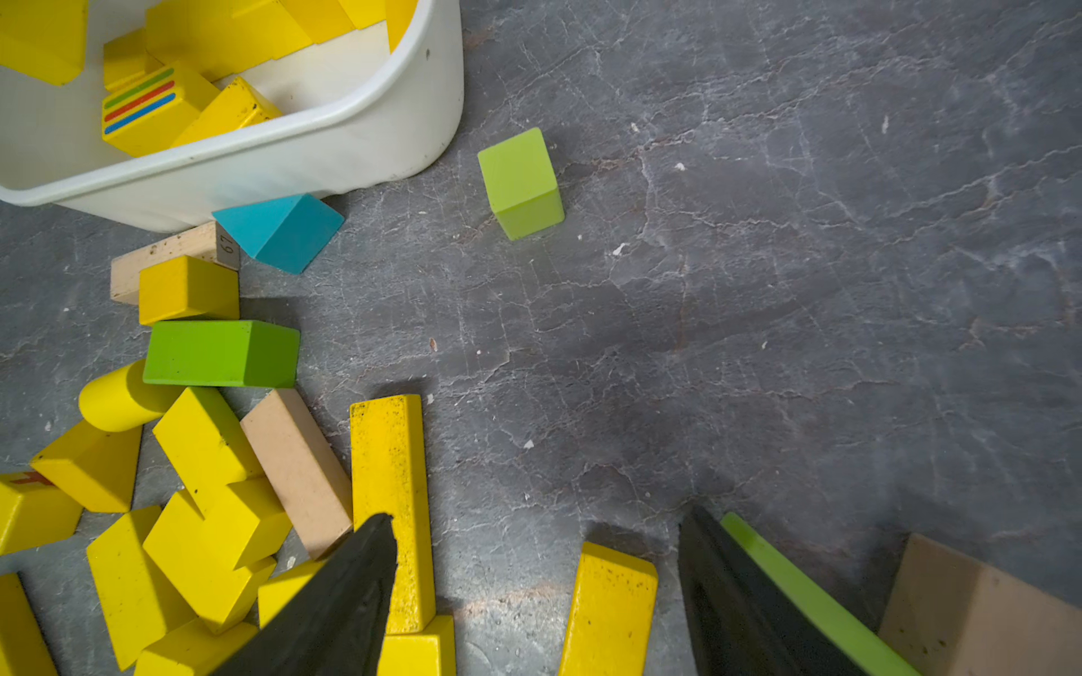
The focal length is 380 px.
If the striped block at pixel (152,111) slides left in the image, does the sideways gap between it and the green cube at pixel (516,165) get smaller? No.
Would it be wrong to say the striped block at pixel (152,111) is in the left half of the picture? No.
